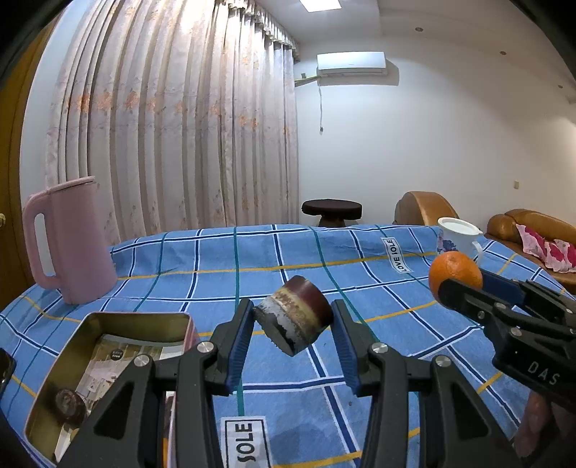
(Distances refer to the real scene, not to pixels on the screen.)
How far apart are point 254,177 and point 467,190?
238.8 cm

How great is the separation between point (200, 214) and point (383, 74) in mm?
2404

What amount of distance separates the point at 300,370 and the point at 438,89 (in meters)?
2.955

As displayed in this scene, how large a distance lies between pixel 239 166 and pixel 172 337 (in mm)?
1612

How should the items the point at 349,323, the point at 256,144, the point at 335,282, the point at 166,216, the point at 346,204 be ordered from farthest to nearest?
the point at 346,204 > the point at 256,144 > the point at 166,216 > the point at 335,282 > the point at 349,323

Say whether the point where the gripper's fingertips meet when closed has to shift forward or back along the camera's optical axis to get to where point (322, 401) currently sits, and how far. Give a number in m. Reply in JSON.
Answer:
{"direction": "forward", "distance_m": 0.025}

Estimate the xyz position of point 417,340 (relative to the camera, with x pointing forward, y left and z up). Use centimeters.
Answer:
(21.3, -14.9, -10.8)

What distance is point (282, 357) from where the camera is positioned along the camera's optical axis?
208 mm

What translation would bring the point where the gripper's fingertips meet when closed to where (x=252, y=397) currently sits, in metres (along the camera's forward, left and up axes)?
(0.029, 0.033, -0.095)

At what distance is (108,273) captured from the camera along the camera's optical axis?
31.5 centimetres

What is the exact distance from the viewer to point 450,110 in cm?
165.9

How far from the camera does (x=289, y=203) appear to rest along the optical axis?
8.101 feet

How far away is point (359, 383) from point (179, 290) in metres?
0.336

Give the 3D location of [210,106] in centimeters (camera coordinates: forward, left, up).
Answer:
(114.4, 51.4, 90.8)

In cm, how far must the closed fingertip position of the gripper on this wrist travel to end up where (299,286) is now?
2.6

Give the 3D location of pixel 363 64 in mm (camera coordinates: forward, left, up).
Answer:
(1702, -805, 2020)

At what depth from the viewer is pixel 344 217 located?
6.889 ft

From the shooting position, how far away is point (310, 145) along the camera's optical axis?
245.9cm

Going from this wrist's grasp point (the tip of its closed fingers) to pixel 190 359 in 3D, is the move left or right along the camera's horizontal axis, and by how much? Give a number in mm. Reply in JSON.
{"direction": "left", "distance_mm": 36}

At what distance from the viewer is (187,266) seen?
38.1cm

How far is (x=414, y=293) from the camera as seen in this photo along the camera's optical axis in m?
0.308

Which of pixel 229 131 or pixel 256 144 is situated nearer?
pixel 229 131

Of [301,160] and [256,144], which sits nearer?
[256,144]

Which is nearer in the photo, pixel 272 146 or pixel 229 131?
pixel 229 131

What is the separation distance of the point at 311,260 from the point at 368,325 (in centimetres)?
17.9

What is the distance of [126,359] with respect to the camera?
0.574 feet

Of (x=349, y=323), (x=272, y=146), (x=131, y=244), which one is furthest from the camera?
(x=272, y=146)
